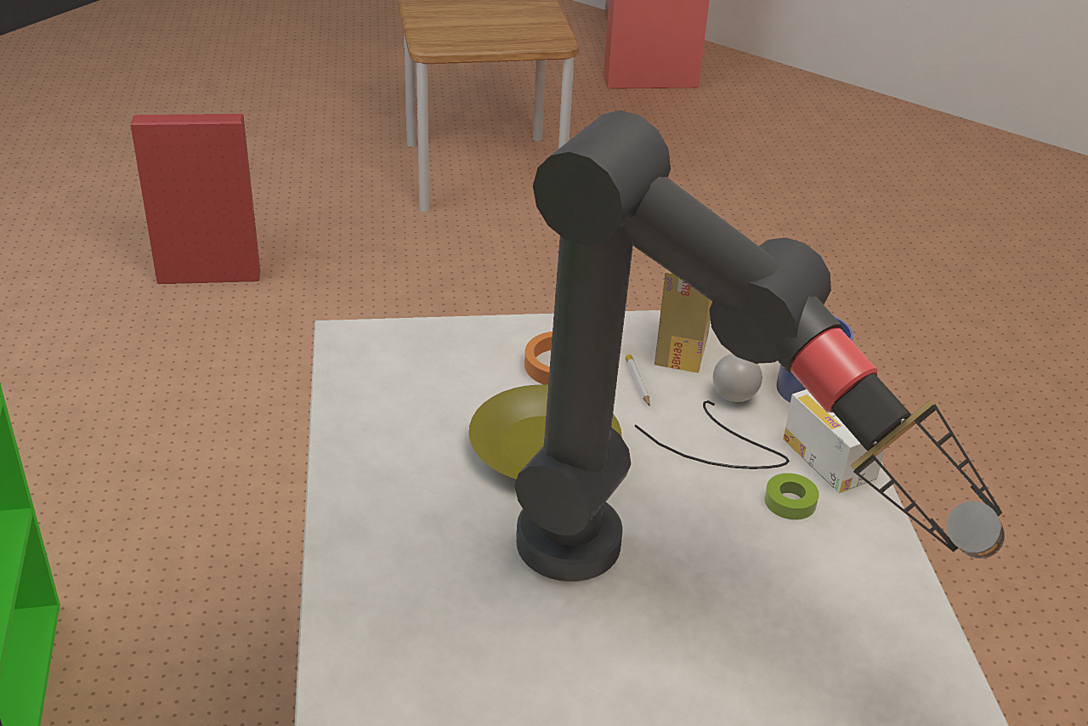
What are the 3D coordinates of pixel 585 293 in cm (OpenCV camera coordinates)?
(4.0, -6.8, 126.1)

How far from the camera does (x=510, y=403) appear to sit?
5.599 ft

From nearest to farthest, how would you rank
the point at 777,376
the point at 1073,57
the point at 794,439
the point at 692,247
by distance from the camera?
1. the point at 692,247
2. the point at 794,439
3. the point at 777,376
4. the point at 1073,57

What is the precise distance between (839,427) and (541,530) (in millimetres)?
402

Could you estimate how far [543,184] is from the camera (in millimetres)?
1197

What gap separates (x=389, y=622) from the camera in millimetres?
1417

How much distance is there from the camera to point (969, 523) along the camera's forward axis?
1.160 m

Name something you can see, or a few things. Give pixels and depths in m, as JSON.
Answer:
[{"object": "pencil", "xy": [637, 378], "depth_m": 1.771}]

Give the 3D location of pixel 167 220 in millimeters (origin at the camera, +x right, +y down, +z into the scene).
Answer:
(-901, -340, 3075)

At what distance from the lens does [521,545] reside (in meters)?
1.487

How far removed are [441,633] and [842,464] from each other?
0.543 meters

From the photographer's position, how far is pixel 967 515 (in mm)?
1162

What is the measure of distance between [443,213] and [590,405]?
7.328 feet

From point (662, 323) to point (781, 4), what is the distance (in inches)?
112.14

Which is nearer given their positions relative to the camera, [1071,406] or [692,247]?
[692,247]

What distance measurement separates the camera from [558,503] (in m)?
1.416

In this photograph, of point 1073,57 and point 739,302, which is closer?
point 739,302

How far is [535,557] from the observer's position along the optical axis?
1.469 m
